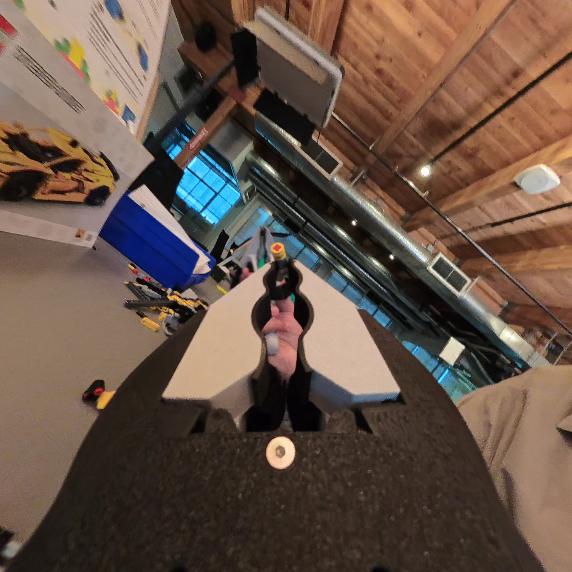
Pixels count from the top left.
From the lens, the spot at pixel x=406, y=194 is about 401 cm away.
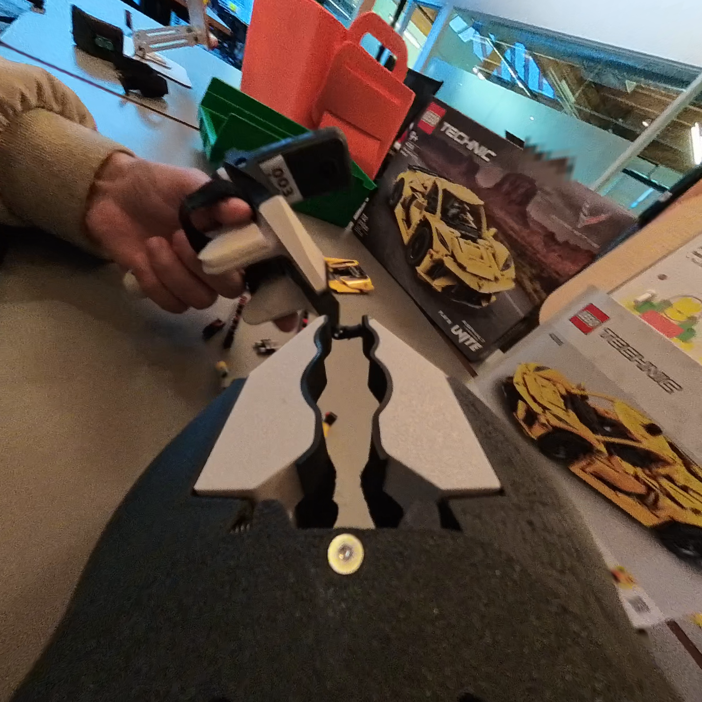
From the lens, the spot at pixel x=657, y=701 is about 4 cm away.
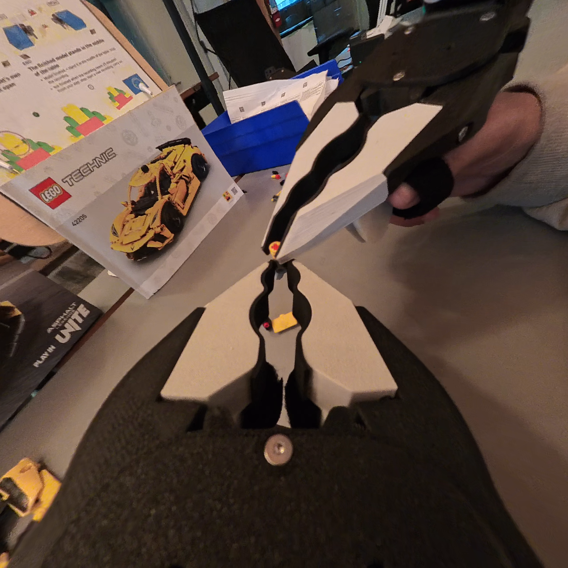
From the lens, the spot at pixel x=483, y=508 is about 5 cm away.
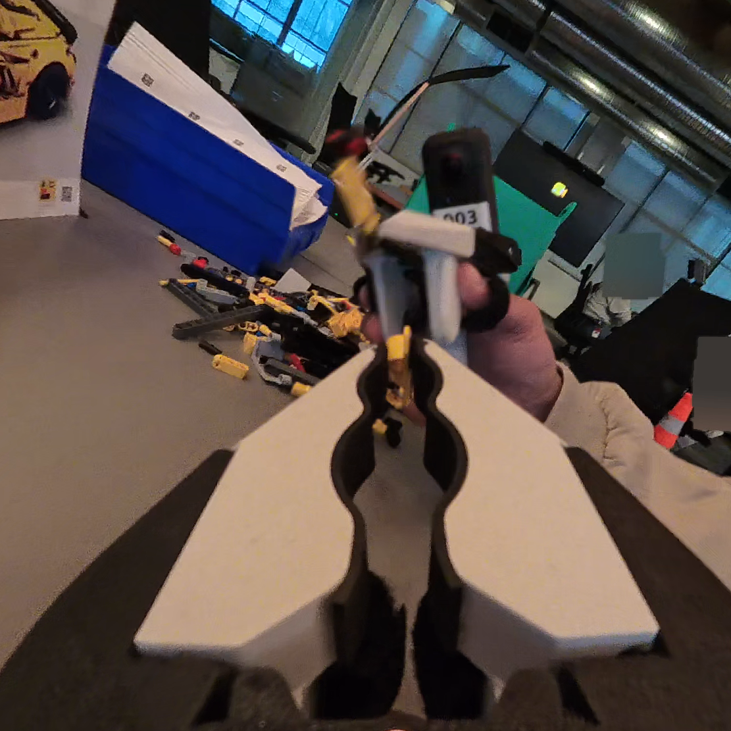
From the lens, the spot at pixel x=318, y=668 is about 7 cm away.
